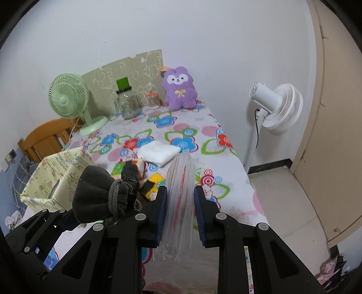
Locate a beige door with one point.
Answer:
(339, 113)

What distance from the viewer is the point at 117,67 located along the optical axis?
54.0cm

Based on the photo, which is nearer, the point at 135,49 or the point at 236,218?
the point at 236,218

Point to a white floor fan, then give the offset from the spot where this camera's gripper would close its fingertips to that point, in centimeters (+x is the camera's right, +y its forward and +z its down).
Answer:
(276, 108), offset (45.5, 38.9, -25.5)

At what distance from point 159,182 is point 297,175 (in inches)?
53.22

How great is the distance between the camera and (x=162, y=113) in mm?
558

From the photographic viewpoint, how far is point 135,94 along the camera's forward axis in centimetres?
64.4

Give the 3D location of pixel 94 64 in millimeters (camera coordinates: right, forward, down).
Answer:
(-437, 499, -467)

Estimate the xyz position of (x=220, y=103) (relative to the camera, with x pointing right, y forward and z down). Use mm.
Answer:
(220, 704, -282)

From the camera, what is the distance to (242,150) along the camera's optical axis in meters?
0.923

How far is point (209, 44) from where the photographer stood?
0.501 m

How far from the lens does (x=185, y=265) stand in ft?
0.498

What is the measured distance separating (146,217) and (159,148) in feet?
0.869

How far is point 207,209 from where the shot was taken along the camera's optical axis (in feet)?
0.282

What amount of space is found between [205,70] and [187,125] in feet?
1.202

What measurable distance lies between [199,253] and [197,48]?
2.427 ft

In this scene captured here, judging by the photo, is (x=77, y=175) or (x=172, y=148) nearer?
(x=77, y=175)

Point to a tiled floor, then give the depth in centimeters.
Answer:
(282,204), 84.5 centimeters

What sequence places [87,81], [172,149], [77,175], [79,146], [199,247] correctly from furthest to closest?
[87,81] → [79,146] → [172,149] → [77,175] → [199,247]

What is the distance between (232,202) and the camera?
0.222 m
